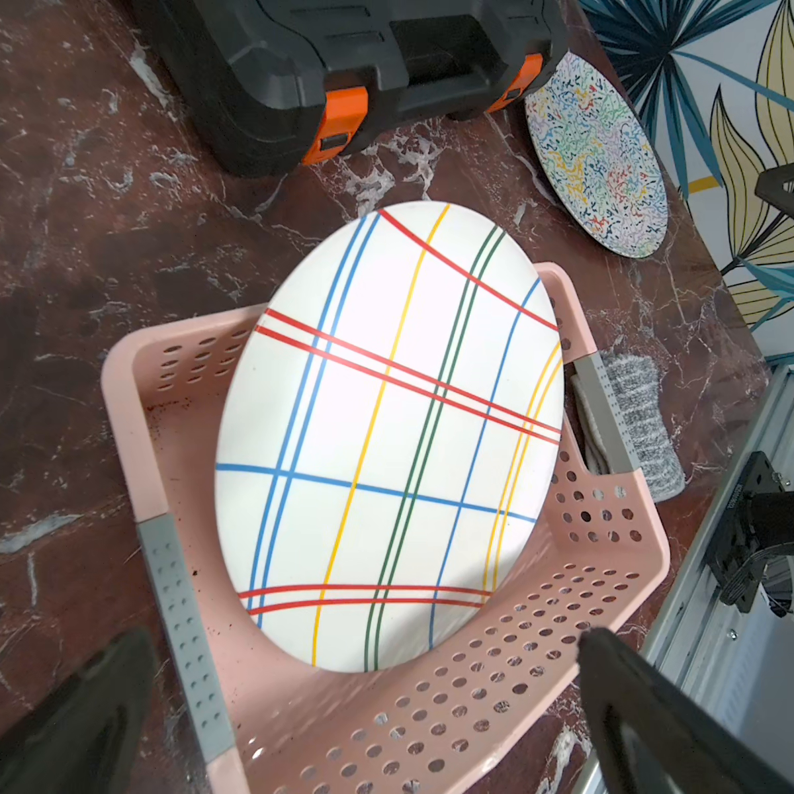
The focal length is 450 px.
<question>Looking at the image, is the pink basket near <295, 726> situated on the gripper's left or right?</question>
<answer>Left</answer>
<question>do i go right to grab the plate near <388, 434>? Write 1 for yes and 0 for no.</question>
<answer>1</answer>
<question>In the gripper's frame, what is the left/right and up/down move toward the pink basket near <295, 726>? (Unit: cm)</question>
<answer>Left by 3.6 centimeters, down by 16.9 centimeters</answer>
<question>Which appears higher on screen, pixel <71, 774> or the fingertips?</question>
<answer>The fingertips</answer>
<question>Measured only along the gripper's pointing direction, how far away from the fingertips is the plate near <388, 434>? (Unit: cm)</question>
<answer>15.0 centimeters</answer>
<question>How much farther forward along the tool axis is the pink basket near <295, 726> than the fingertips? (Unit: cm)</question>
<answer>7.7 centimeters</answer>
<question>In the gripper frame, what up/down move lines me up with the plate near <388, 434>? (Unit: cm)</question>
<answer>Down by 4.2 centimeters</answer>
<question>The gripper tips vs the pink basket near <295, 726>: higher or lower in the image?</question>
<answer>Higher</answer>
